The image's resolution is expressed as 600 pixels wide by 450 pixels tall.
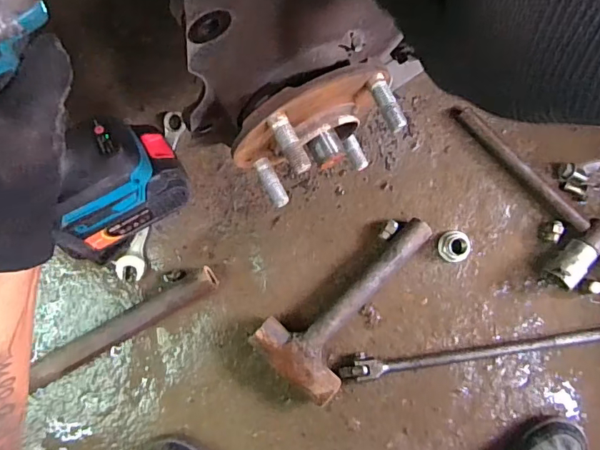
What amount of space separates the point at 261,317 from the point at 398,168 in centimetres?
26.5

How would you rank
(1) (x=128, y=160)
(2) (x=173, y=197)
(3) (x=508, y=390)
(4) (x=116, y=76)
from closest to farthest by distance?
(1) (x=128, y=160)
(2) (x=173, y=197)
(3) (x=508, y=390)
(4) (x=116, y=76)

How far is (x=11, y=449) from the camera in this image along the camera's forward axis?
313mm

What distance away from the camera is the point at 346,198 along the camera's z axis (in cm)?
62.8

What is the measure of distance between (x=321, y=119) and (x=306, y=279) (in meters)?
0.352

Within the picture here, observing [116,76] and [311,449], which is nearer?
[311,449]

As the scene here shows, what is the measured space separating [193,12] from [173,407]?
52.8 centimetres

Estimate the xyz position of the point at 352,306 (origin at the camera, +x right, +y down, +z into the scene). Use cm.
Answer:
(6.6, 10.1, 58.1)

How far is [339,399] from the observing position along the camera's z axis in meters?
0.612

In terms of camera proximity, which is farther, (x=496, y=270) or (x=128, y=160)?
(x=496, y=270)

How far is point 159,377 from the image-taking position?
2.062 ft

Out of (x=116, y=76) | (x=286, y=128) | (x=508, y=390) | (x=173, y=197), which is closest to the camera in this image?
(x=286, y=128)

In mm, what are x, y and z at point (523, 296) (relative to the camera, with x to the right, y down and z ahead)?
(295, 94, 609)

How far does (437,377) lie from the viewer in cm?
60.4

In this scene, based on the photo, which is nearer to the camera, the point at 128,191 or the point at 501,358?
the point at 128,191

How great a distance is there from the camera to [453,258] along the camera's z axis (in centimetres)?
59.8

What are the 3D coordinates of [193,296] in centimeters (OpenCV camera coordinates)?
(-13.5, 9.3, 61.1)

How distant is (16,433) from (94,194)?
168 mm

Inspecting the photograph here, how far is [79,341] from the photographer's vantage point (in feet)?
2.000

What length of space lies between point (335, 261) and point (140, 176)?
0.323 meters

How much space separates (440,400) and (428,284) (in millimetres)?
152

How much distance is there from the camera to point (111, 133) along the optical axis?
1.184 ft

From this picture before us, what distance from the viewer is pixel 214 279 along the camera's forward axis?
0.618m
